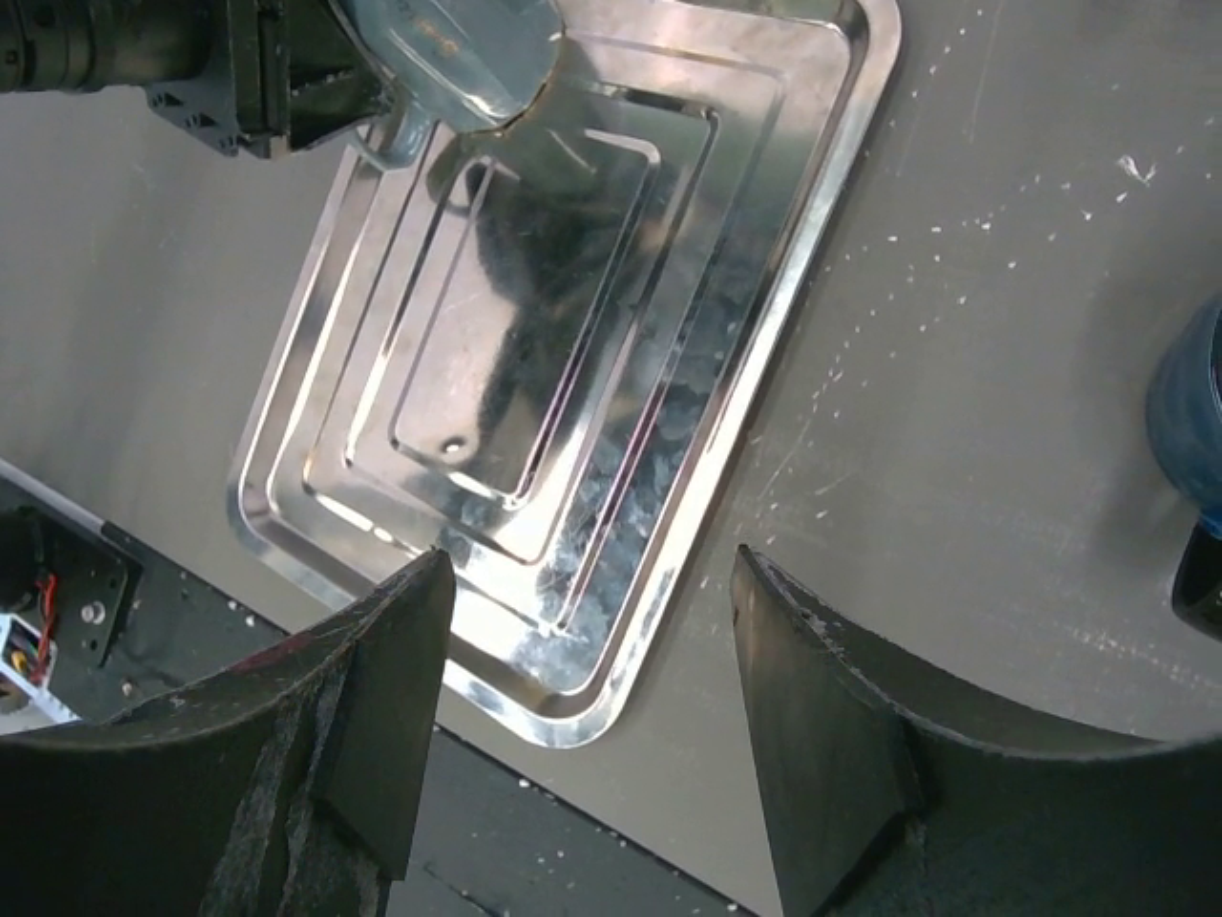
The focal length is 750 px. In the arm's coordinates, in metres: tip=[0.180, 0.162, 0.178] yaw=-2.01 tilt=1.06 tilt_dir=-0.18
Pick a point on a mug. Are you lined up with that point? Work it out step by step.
Mug: pixel (470, 50)
Going straight down, the gripper lands at: (766, 566)
Gap right in the picture ≈ -0.113 m
Gap up in the picture ≈ 0.221 m
Picture right, in the arm's axes = (cos(yaw), sin(yaw)) = (cos(-2.01), sin(-2.01)) = (-0.425, -0.905)
Picture up, in the arm's axes = (-sin(yaw), cos(yaw)) = (0.905, -0.425)
Move = gap right × picture right + gap up × picture up = -0.113 × (-0.425, -0.905) + 0.221 × (0.905, -0.425) = (0.248, 0.008) m
Target = tip + move = (0.180, 0.162) + (0.248, 0.008) = (0.428, 0.170) m
Length of the move = √(0.248² + 0.008²) = 0.248 m
Lined up (within 0.02 m)? 0.248 ≥ 0.02, so no
